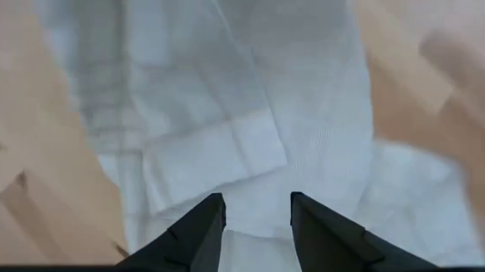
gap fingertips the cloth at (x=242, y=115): 0.148 m.
